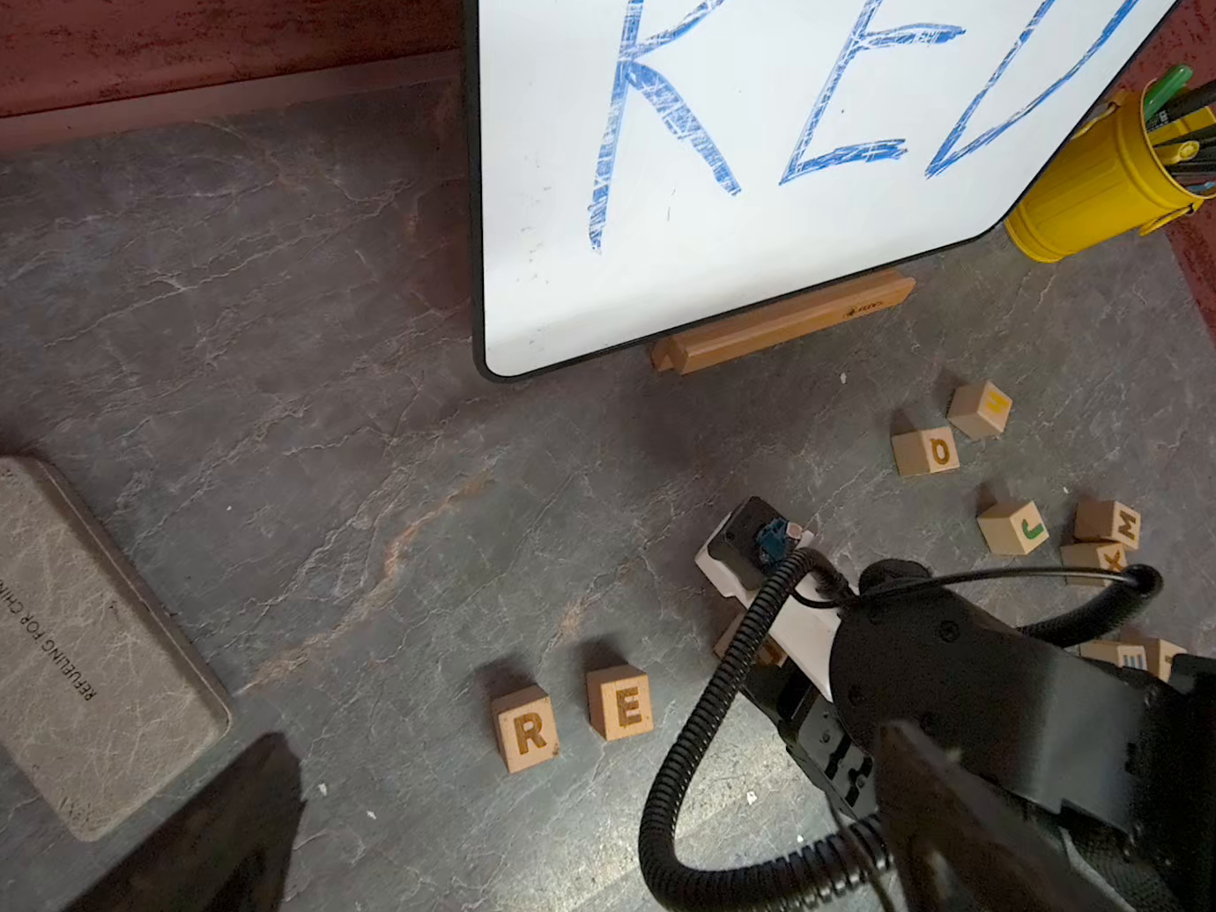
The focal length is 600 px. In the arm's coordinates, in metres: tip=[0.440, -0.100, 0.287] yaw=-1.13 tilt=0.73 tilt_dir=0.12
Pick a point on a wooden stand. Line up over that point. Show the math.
Wooden stand: at (807, 313)
Spot straight below the gripper: (460, 617)
Gap right in the picture ≈ 0.211 m
Gap up in the picture ≈ 0.178 m
Picture right, in the arm's axes = (cos(yaw), sin(yaw)) = (cos(-1.13), sin(-1.13)) = (0.427, -0.904)
Picture up, in the arm's axes = (-sin(yaw), cos(yaw)) = (0.904, 0.427)
Move = gap right × picture right + gap up × picture up = 0.211 × (0.427, -0.904) + 0.178 × (0.904, 0.427) = (0.251, -0.115) m
Target = tip + move = (0.440, -0.100) + (0.251, -0.115) = (0.691, -0.215) m
Distance to move = √(0.251² + (-0.115)²) = 0.276 m
Lined up to begin with (within 0.02 m)? 0.276 ≥ 0.02, so no
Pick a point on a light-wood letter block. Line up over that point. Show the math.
Light-wood letter block: at (525, 724)
Spot straight below the gripper: (460, 617)
Gap right in the picture ≈ 0.035 m
Gap up in the picture ≈ -0.052 m
Picture right, in the arm's axes = (cos(yaw), sin(yaw)) = (cos(-1.13), sin(-1.13)) = (0.427, -0.904)
Picture up, in the arm's axes = (-sin(yaw), cos(yaw)) = (0.904, 0.427)
Move = gap right × picture right + gap up × picture up = 0.035 × (0.427, -0.904) + (-0.052) × (0.904, 0.427) = (-0.032, -0.054) m
Target = tip + move = (0.440, -0.100) + (-0.032, -0.054) = (0.408, -0.154) m
Distance to move = √((-0.032)² + (-0.054)²) = 0.063 m
Lined up to begin with (within 0.02 m)? 0.063 ≥ 0.02, so no
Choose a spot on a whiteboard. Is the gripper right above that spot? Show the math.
Whiteboard: at (778, 89)
Spot straight below the gripper: (460, 617)
Gap right in the picture ≈ 0.111 m
Gap up in the picture ≈ 0.215 m
Picture right, in the arm's axes = (cos(yaw), sin(yaw)) = (cos(-1.13), sin(-1.13)) = (0.427, -0.904)
Picture up, in the arm's axes = (-sin(yaw), cos(yaw)) = (0.904, 0.427)
Move = gap right × picture right + gap up × picture up = 0.111 × (0.427, -0.904) + 0.215 × (0.904, 0.427) = (0.242, -0.009) m
Target = tip + move = (0.440, -0.100) + (0.242, -0.009) = (0.682, -0.109) m
Distance to move = √(0.242² + (-0.009)²) = 0.242 m
Lined up (within 0.02 m)? 0.242 ≥ 0.02, so no
